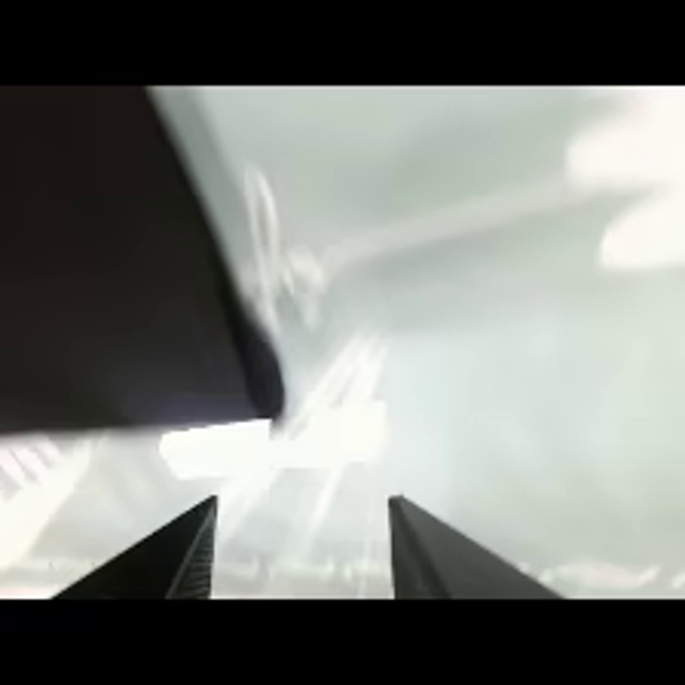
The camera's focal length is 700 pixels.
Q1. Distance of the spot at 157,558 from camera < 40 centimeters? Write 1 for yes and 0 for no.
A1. 1

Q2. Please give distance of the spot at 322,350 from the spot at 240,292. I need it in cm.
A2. about 3 centimeters

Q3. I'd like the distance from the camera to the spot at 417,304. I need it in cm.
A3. about 19 centimeters

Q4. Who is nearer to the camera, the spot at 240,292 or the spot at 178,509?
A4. the spot at 240,292

